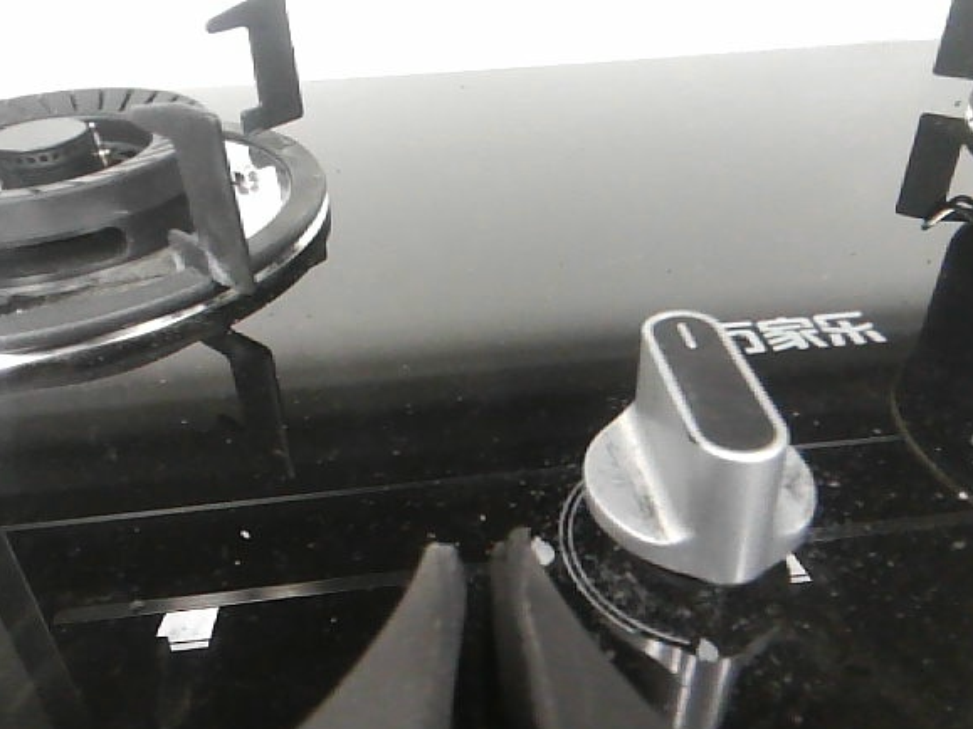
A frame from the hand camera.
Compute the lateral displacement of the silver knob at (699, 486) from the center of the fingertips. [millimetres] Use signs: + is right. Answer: 36
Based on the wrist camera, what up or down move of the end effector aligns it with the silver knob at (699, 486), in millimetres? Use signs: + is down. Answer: -8
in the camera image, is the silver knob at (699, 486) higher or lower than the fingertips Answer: higher
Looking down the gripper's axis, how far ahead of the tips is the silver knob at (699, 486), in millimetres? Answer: 20
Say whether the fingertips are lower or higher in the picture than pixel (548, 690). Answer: higher
